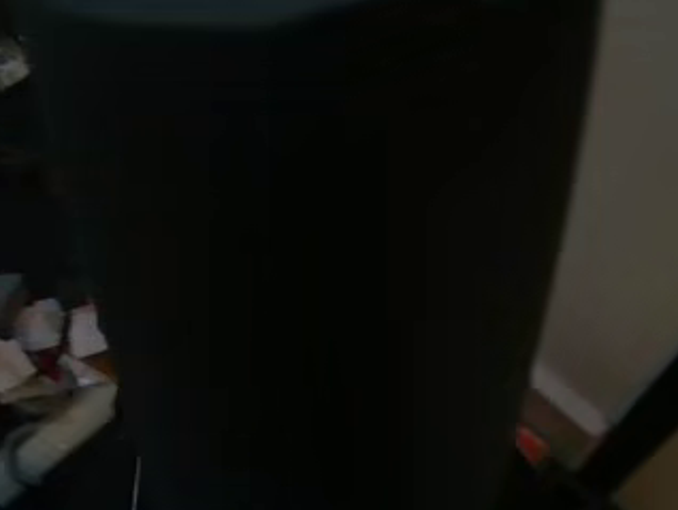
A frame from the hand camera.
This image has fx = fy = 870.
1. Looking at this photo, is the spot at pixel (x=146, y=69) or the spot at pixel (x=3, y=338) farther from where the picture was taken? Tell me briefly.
That would be the spot at pixel (x=3, y=338).
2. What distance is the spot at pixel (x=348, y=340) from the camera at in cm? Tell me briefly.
The spot at pixel (x=348, y=340) sits about 5.0 cm away.
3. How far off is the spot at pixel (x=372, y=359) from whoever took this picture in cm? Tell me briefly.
About 5.1 cm from the camera.
